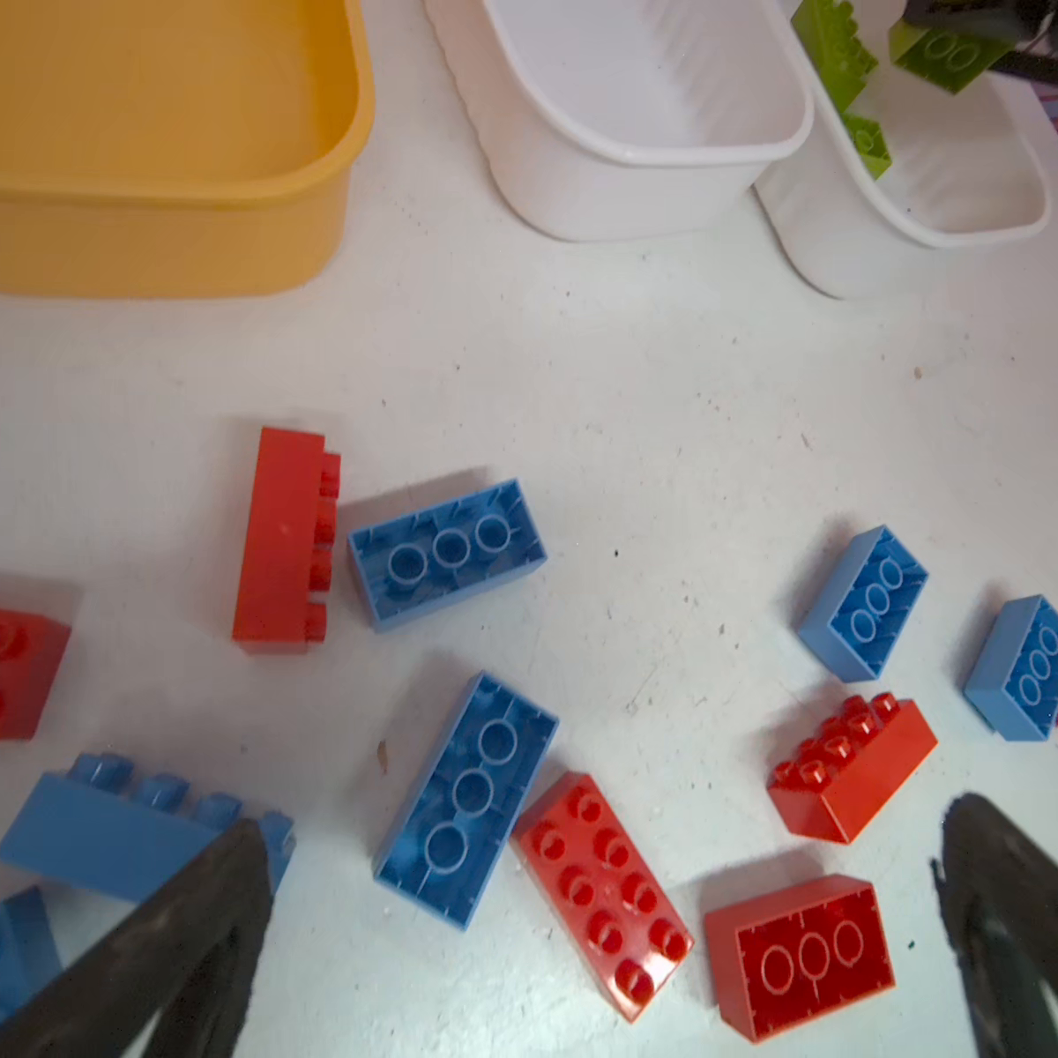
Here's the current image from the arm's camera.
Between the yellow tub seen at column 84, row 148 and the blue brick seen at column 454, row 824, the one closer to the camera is the blue brick.
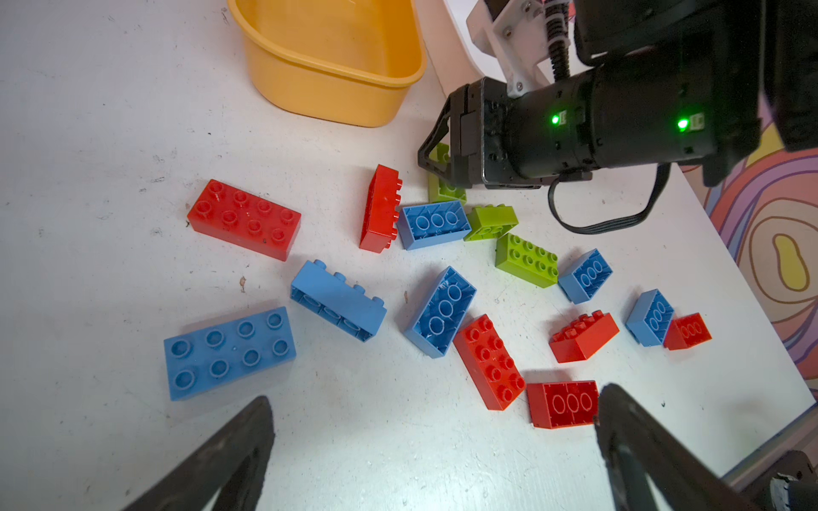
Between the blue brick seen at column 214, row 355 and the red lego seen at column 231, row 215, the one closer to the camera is the blue brick.
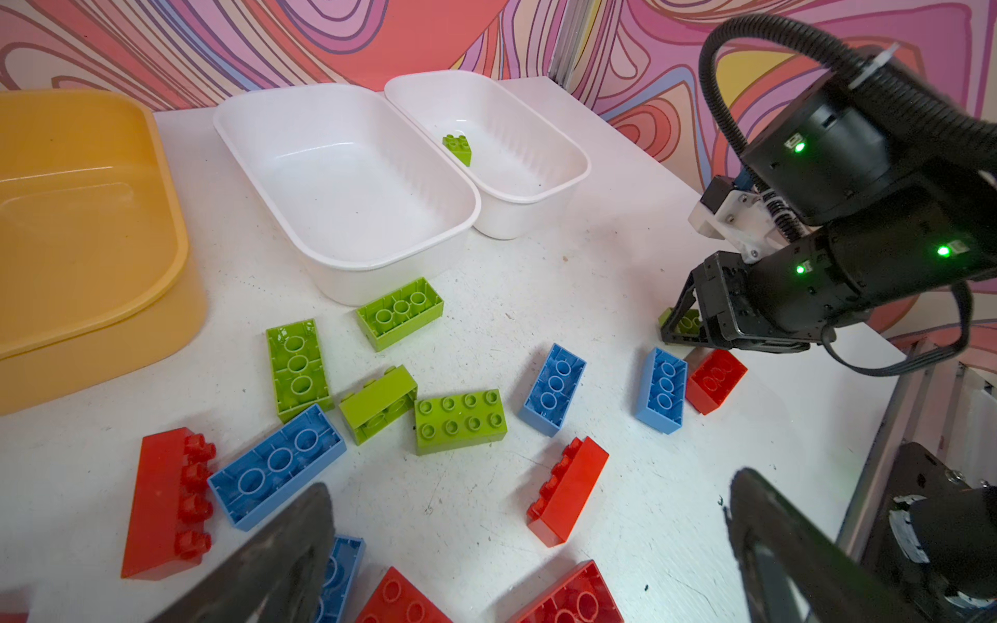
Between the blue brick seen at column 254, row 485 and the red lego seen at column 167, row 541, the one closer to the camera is the red lego.
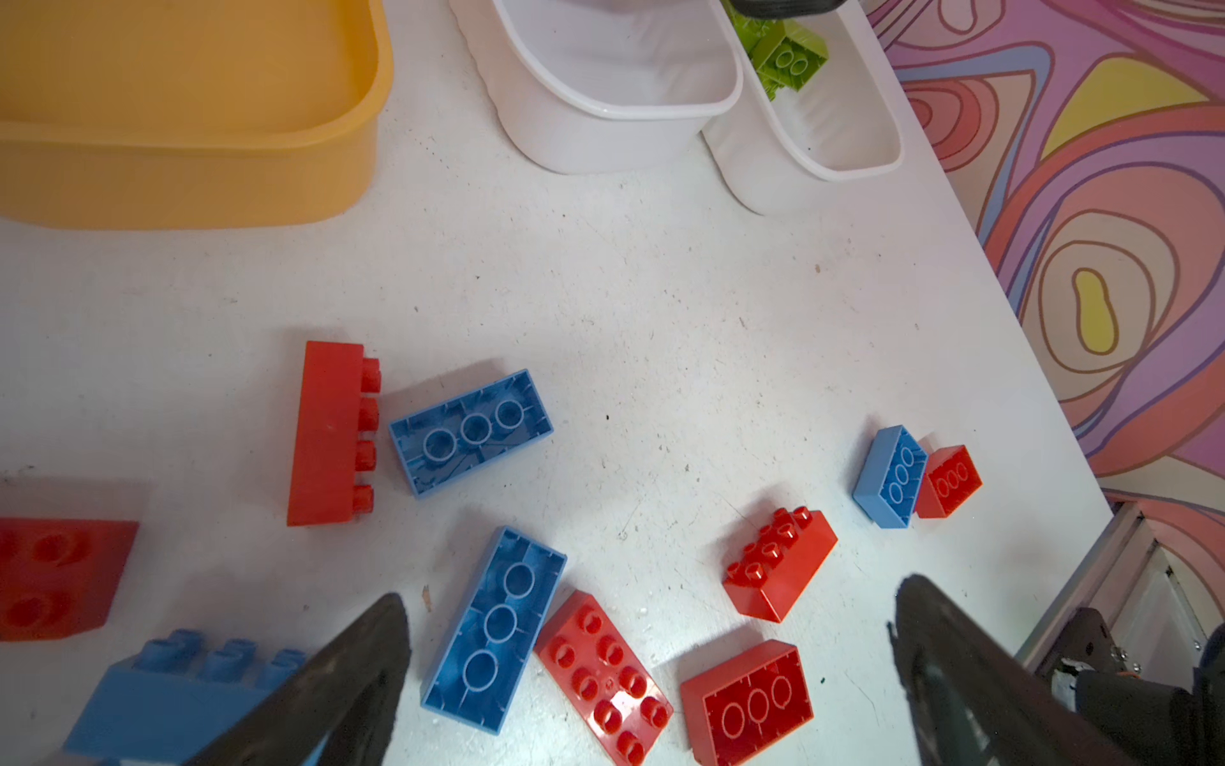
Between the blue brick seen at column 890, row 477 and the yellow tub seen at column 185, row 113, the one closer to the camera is the yellow tub.
